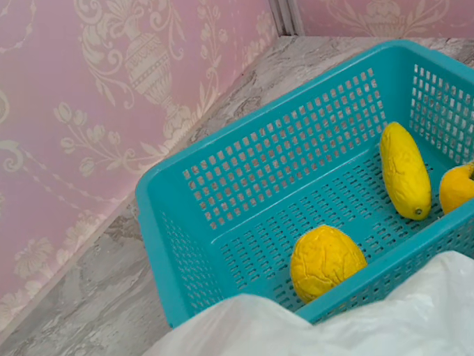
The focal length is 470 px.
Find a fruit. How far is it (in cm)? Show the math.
Pixel: (327, 255)
Opposite edges: (291, 278), (351, 240)
Apparent span = √((351 − 291)² + (278 − 240)²) = 71 px
True span ≈ 6.2 cm
Distance from the camera = focal length × true span / apparent span = 470 × 6.2 / 71 = 41.0 cm
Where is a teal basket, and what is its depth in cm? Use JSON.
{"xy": [281, 174], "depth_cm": 56.0}
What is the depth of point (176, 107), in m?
0.75
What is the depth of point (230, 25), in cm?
82.7
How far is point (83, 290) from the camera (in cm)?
56.2
